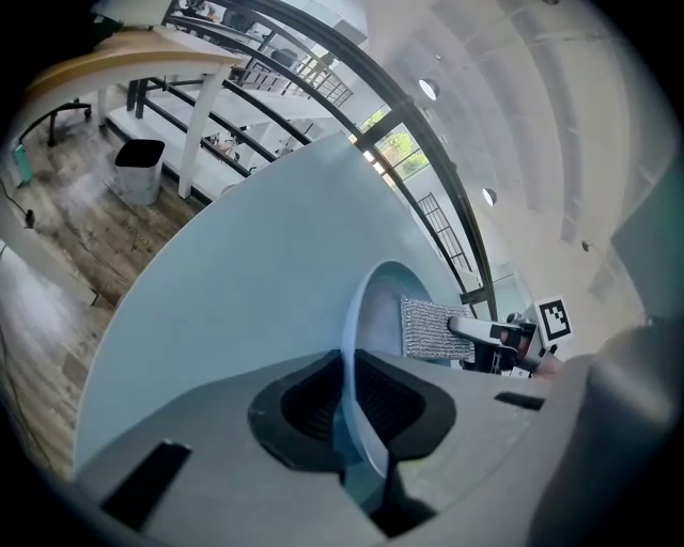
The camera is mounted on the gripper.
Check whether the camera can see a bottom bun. No
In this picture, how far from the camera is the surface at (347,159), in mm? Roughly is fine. 349
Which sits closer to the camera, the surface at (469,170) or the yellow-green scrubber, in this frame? Not in this picture
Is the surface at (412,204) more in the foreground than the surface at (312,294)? No
